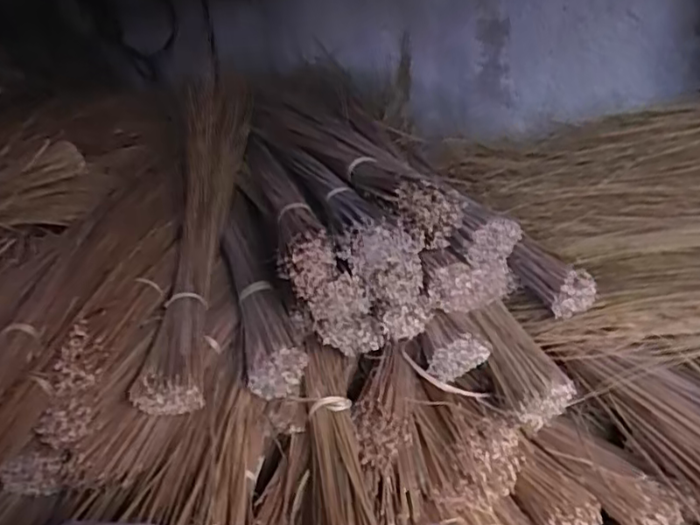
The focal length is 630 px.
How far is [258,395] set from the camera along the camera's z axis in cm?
71.3

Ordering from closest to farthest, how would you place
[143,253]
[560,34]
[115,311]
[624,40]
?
[115,311] < [143,253] < [624,40] < [560,34]

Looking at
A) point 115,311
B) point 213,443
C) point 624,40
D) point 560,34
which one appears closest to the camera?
point 213,443

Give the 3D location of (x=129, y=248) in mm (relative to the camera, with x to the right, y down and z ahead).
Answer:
(-290, -18, 840)

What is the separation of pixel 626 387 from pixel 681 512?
0.14 metres

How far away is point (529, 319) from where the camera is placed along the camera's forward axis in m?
0.78

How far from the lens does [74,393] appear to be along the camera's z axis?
25.55 inches

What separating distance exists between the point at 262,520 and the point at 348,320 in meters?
0.22

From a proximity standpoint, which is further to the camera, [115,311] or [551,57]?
[551,57]

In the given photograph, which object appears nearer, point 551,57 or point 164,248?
point 164,248

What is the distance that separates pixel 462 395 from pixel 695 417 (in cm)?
24.0

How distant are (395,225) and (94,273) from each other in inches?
15.77

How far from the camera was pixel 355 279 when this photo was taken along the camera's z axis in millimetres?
666

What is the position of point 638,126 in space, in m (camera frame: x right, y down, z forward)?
(0.411, -0.194, 0.880)

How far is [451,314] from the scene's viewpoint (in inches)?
27.49

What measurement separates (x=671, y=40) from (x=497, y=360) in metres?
0.65

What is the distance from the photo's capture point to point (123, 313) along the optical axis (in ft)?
2.39

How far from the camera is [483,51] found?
1203 millimetres

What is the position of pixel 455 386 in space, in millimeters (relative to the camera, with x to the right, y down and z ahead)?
(119, 140, 703)

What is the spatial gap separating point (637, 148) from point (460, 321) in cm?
36.9

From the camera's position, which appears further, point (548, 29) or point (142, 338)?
point (548, 29)

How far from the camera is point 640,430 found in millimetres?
681

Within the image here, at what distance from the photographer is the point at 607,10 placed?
1.05 meters
